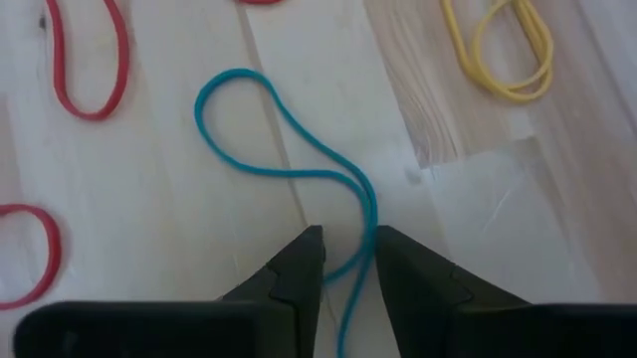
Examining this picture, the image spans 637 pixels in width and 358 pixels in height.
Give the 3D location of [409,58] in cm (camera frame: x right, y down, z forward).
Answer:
(3.1, -4.3, 11.1)

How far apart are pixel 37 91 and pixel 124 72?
31 mm

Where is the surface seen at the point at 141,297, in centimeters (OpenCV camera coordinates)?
(-5.7, 3.7, 10.3)

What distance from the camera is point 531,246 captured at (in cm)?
10.3

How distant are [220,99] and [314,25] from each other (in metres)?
0.042

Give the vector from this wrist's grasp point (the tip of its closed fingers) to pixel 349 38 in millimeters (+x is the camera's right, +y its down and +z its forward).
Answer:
(0, -68, 3)

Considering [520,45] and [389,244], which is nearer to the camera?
[389,244]

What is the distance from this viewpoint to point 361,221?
105 millimetres

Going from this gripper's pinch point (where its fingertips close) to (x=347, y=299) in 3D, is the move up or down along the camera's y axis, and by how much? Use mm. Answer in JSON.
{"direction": "down", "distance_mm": 19}

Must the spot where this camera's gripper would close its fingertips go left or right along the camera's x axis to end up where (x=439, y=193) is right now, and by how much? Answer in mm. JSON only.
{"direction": "right", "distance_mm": 28}

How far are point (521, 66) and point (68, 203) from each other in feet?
0.524

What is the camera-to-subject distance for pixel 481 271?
0.103 metres

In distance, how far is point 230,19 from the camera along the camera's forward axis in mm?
113

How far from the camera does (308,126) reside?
0.109m

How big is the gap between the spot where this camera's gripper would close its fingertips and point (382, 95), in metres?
0.049

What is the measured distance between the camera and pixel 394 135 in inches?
4.26

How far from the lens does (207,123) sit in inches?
4.30

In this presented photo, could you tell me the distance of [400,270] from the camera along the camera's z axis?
8.2 centimetres

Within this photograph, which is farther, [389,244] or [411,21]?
[411,21]

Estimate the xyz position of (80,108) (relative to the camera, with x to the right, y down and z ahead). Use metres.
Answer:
(-0.082, -0.025, 0.110)

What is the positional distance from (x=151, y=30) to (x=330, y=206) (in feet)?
0.289

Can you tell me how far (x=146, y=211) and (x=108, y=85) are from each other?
0.046 meters

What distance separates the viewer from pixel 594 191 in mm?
105

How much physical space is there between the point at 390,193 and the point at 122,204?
0.088 meters

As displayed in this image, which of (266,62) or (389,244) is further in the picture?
(266,62)
